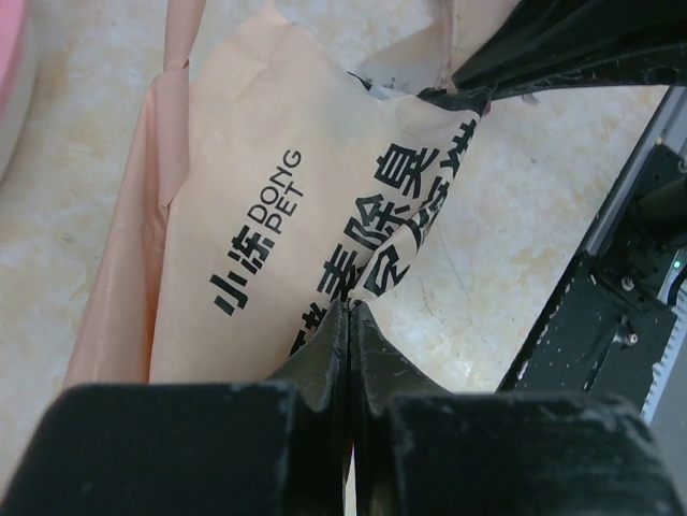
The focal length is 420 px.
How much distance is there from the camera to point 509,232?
0.399 metres

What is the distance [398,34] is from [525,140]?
0.171 meters

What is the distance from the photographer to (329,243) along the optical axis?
159mm

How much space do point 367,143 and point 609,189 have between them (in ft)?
1.262

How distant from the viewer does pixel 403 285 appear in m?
0.359

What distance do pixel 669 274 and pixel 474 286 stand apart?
0.217 meters

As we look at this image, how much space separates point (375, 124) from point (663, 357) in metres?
0.397

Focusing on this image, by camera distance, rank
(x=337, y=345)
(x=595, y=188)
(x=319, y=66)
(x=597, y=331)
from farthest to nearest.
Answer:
(x=595, y=188)
(x=597, y=331)
(x=319, y=66)
(x=337, y=345)

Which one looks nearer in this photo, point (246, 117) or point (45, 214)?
point (246, 117)

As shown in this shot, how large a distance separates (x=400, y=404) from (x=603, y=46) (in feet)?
0.539

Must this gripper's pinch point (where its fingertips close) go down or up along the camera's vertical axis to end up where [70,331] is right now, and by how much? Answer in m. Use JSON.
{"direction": "down", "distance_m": 0.032}

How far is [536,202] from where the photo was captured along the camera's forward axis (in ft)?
1.366

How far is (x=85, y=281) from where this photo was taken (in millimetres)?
302

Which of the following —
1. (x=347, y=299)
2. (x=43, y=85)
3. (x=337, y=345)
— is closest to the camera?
(x=337, y=345)

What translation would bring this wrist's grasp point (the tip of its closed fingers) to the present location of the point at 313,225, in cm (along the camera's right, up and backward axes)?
(-1.4, 3.2, -0.9)

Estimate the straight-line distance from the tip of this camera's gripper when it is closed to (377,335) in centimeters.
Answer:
4.0

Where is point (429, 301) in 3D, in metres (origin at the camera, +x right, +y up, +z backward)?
(0.070, -0.037, -0.362)

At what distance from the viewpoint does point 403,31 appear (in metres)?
0.433

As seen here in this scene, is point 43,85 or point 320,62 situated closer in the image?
point 320,62

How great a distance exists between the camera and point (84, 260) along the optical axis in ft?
1.003

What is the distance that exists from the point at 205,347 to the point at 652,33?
0.182 meters

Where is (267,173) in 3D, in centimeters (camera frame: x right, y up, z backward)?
(-3.0, 3.2, -15.8)

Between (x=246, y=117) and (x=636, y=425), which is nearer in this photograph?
(x=636, y=425)

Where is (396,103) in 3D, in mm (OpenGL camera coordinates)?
(21, 67, -180)

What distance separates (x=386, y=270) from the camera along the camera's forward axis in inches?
6.00

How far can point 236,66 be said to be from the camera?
6.58 inches

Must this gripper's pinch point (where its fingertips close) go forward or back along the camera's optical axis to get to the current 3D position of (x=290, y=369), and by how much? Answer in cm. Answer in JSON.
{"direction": "back", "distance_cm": 6.1}
